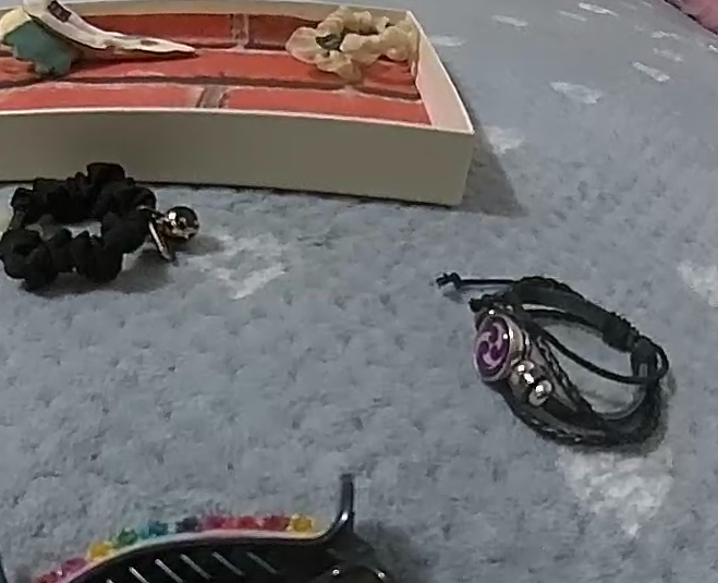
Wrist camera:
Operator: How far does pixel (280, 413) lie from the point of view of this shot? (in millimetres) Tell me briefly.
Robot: The camera sees pixel (280, 413) at a depth of 179 mm.
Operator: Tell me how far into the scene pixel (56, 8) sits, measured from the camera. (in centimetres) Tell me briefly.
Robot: The distance from the camera to pixel (56, 8) is 39.2 cm.
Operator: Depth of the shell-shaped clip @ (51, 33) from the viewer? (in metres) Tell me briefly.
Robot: From the lens, the shell-shaped clip @ (51, 33) is about 0.378 m away.
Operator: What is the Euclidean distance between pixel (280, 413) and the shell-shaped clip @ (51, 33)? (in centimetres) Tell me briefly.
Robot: Measured in 3D, the distance from pixel (280, 413) to the shell-shaped clip @ (51, 33) is 33.1 cm.
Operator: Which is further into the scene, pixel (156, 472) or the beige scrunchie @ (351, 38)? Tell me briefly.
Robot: Of pixel (156, 472) and the beige scrunchie @ (351, 38), the camera is farther from the beige scrunchie @ (351, 38).
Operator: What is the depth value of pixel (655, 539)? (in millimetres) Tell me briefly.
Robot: Pixel (655, 539) lies at roughly 152 mm from the camera.
